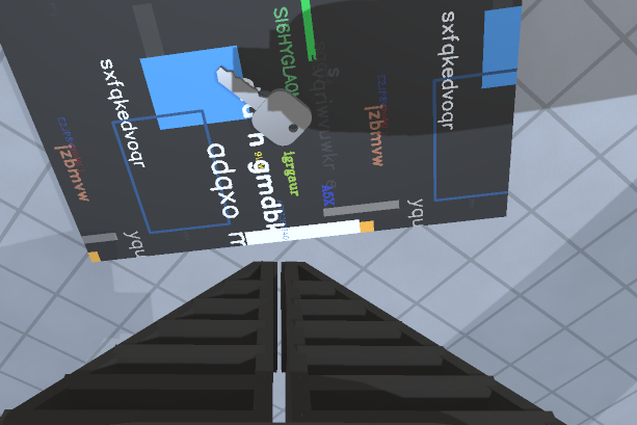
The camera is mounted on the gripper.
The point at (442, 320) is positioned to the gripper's right.
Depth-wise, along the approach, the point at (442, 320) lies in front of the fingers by 130 mm.
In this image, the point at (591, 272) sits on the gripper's right.
